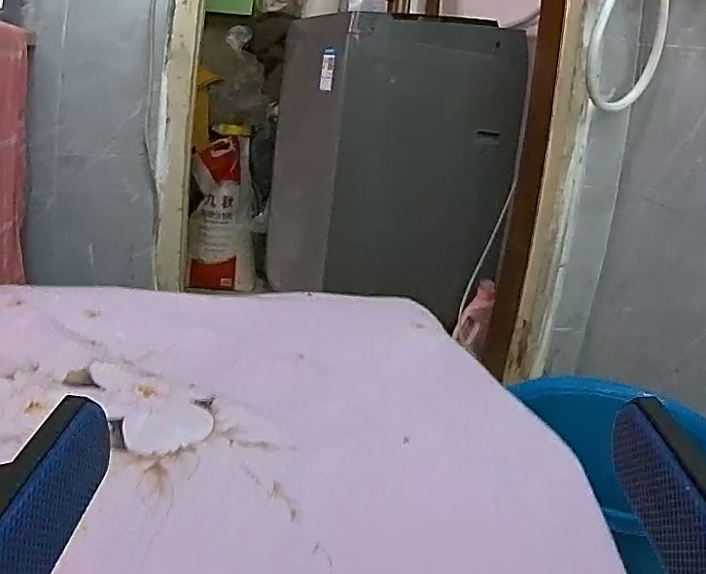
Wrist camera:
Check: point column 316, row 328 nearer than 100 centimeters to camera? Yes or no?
yes
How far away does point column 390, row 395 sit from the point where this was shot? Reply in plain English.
It's roughly 37.9 centimeters from the lens.
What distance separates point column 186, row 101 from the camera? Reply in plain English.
It's roughly 82.9 centimeters from the lens.
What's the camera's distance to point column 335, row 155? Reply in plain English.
I'd estimate 129.3 centimeters.
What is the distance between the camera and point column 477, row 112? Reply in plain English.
It's roughly 136.7 centimeters from the lens.
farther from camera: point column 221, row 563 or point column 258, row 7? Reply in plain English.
That's point column 258, row 7.
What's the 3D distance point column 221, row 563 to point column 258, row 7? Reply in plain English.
Approximately 192.3 centimeters.
